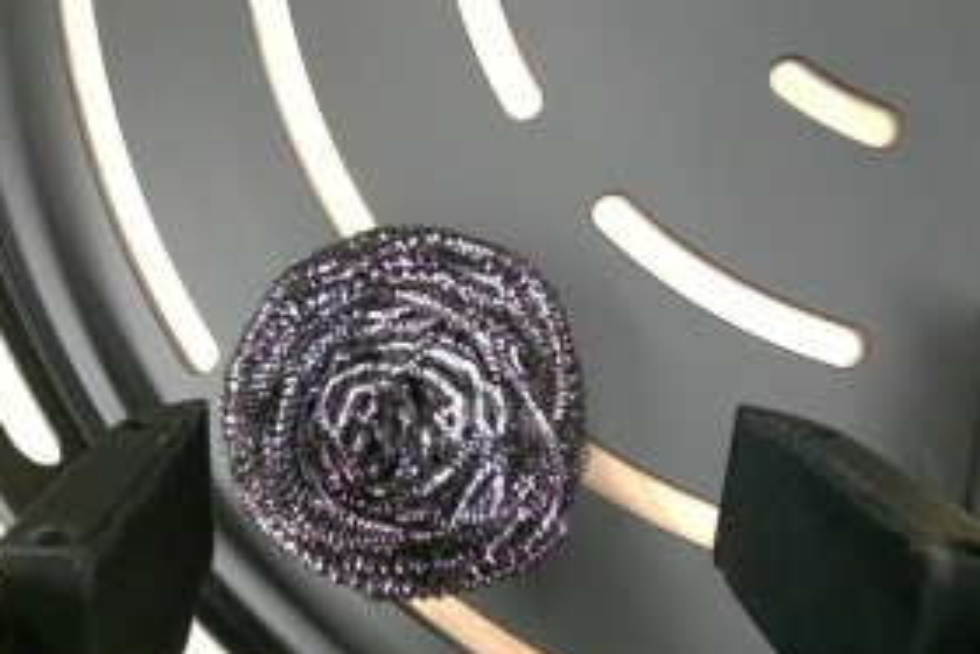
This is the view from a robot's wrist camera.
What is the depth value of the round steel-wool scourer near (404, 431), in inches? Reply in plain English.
In this image, the depth of the round steel-wool scourer near (404, 431) is roughly 4.4 in.
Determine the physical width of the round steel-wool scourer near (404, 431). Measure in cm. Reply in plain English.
The true width of the round steel-wool scourer near (404, 431) is 5.5 cm.
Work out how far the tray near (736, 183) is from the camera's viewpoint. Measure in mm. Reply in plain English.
The tray near (736, 183) sits 143 mm from the camera.
